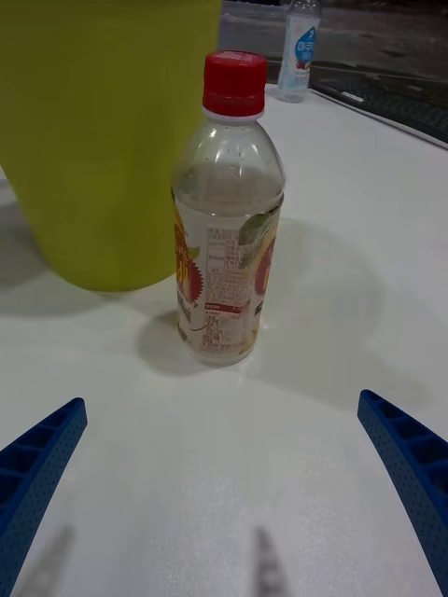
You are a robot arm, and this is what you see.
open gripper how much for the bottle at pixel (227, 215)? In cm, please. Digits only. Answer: 6.3
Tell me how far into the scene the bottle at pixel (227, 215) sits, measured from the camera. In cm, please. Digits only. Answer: 20.2
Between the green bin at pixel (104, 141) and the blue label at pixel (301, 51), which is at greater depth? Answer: blue label
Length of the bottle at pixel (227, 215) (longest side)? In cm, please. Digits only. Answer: 20.2
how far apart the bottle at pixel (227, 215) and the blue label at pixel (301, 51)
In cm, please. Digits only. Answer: 68.4
